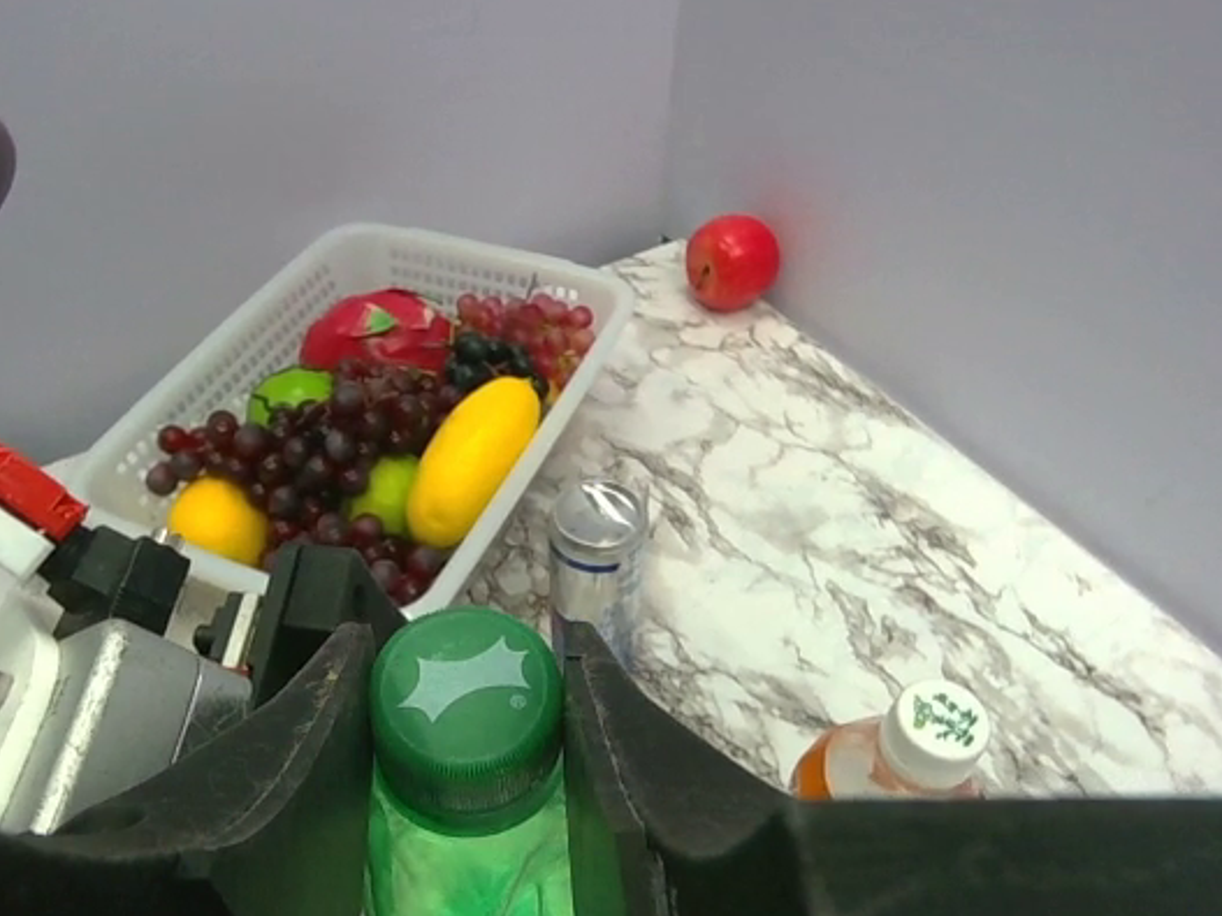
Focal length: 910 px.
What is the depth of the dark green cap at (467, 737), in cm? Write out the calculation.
Real size: about 3.1 cm
Edge pixels: (467, 608), (467, 829)
Apparent size = 829 - 608 = 221 px
Distance from the camera = focal length * real size / apparent size = 910 * 3.1 / 221 = 12.8 cm
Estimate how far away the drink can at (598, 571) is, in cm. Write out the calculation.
Real size: about 4.8 cm
Edge pixels: (550, 567), (641, 575)
Apparent size = sqrt((641 - 550)^2 + (575 - 567)^2) = 91 px
Distance from the camera = focal length * real size / apparent size = 910 * 4.8 / 91 = 48.0 cm
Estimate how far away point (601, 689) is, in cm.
11.0
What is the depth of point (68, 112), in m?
0.60
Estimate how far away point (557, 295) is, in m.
0.68
